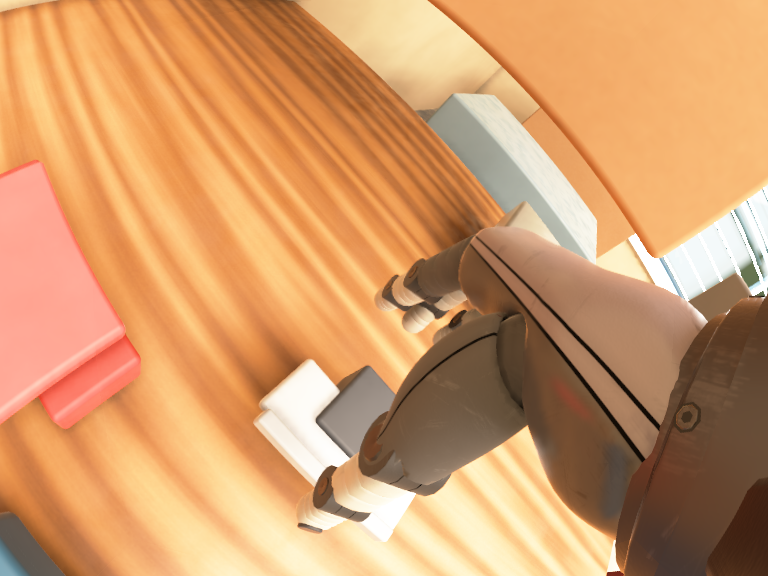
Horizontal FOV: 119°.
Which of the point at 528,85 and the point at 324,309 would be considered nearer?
the point at 528,85

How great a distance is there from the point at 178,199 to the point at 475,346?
0.899 feet

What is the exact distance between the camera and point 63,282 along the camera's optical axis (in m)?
0.136

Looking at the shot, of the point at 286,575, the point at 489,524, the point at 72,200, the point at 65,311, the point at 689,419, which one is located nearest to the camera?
the point at 689,419

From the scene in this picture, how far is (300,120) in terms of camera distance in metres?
0.404

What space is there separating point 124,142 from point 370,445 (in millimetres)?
317

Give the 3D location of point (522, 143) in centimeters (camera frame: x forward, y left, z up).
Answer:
(105.1, -43.7, 45.5)

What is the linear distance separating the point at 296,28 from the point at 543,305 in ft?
2.256

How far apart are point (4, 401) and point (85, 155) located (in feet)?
0.709

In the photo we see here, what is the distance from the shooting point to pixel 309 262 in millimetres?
312

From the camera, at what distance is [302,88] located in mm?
443

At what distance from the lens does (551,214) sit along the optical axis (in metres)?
0.913

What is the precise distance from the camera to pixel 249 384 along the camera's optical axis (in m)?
0.231

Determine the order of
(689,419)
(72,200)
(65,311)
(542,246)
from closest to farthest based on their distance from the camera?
1. (689,419)
2. (542,246)
3. (65,311)
4. (72,200)

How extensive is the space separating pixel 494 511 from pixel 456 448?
290 mm

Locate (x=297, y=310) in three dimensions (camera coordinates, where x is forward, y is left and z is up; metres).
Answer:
(0.282, 0.067, -0.018)

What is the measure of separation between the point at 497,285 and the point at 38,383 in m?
0.189

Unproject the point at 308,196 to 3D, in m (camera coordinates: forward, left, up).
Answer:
(0.350, 0.074, 0.090)

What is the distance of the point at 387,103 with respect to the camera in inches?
22.31

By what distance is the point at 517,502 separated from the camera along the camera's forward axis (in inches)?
12.43

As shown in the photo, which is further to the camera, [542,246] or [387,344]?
[387,344]

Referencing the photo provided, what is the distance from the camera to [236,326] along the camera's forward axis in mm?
245

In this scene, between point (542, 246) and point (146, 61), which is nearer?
point (542, 246)
